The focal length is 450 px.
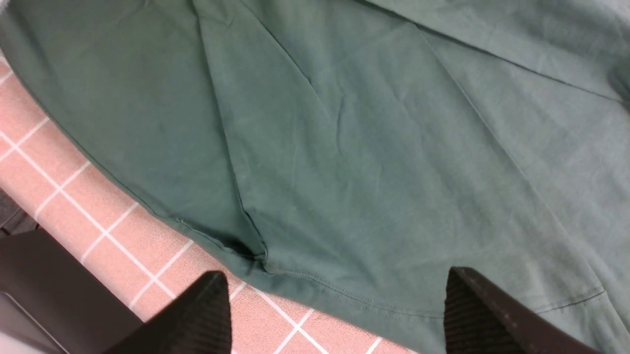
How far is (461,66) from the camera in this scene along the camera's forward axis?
0.357 m

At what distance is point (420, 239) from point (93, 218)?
0.238m

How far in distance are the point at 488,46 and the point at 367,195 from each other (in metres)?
0.158

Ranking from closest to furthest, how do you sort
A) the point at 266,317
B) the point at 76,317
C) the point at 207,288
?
1. the point at 207,288
2. the point at 266,317
3. the point at 76,317

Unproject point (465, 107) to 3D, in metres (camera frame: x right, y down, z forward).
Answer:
(0.109, -0.061, 0.348)

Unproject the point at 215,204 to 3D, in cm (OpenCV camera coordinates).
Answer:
(-7.9, 1.4, 32.5)

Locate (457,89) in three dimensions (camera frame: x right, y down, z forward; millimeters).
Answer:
(104, -75, 351)

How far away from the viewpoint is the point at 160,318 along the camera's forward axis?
0.294ft

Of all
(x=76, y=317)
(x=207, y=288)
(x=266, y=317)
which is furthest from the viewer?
(x=76, y=317)

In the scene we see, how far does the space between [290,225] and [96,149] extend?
0.157 m

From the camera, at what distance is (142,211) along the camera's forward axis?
328mm

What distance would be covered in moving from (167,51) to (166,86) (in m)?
0.031

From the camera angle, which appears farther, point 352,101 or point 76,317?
point 76,317

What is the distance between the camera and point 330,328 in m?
0.311

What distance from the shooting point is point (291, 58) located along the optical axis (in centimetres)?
36.0

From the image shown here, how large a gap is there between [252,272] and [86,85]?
0.199m

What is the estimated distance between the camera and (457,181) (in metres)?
0.336

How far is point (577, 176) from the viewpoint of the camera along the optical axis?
1.117ft

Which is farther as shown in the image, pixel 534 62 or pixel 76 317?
pixel 76 317

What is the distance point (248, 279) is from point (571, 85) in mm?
291

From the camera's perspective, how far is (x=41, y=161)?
334 millimetres

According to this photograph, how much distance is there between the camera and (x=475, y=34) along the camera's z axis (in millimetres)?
361

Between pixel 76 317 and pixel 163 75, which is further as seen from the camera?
pixel 76 317
